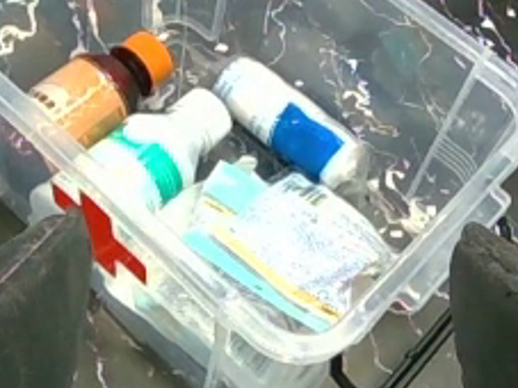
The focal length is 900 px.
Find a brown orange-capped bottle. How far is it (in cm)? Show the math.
Location: (96, 90)
Edge pixels: (85, 54), (132, 113)
Apparent size = sqrt((132 - 85)^2 + (113 - 54)^2) = 75 px
Physical size ≈ 3.7 cm
Depth = focal length * physical size / apparent size = 900 * 3.7 / 75 = 44.4 cm
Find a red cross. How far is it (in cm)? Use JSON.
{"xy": [112, 252], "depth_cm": 36.9}
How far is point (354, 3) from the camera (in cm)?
40.6
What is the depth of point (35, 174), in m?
0.374
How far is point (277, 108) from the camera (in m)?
0.453
